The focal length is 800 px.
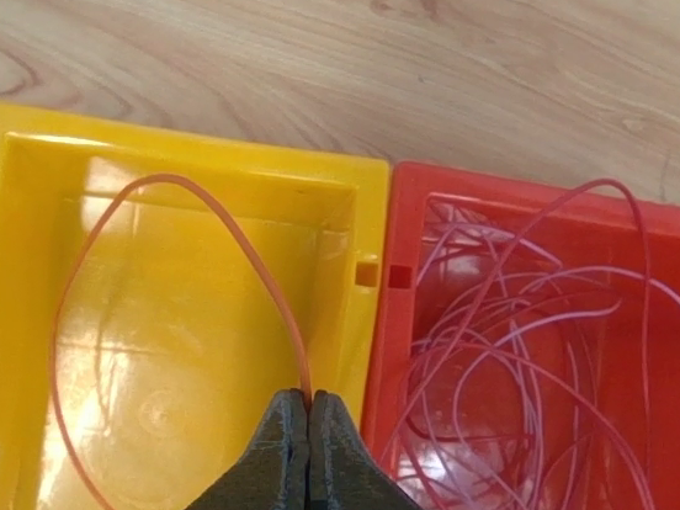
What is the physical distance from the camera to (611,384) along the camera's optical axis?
0.972ft

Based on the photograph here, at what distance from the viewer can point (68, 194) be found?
286mm

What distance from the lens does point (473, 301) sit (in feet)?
1.043

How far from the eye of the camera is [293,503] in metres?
0.092

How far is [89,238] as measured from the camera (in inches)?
11.67

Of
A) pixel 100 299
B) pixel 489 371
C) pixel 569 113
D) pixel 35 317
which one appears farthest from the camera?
pixel 569 113

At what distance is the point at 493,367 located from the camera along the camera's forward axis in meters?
0.318

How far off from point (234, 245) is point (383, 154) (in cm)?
7.0

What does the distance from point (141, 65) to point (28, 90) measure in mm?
43

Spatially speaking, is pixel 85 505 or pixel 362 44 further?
pixel 362 44

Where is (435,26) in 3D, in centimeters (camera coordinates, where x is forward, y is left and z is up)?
(33.4, -3.8, 9.2)

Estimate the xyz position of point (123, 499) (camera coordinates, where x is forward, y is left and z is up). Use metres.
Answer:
(0.289, 0.081, -0.091)

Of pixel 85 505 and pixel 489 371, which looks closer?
pixel 85 505

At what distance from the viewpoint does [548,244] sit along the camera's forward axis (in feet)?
0.856

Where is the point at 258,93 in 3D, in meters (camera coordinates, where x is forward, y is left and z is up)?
(0.318, 0.033, 0.063)

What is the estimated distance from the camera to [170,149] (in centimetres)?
23.1

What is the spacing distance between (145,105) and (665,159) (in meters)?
0.215

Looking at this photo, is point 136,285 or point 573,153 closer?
point 136,285

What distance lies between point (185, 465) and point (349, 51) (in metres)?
0.174

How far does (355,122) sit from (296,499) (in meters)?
0.245

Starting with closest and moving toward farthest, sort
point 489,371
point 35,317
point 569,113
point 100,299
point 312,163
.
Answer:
point 312,163 → point 35,317 → point 100,299 → point 489,371 → point 569,113

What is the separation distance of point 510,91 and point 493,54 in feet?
0.055

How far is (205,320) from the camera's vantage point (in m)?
0.302
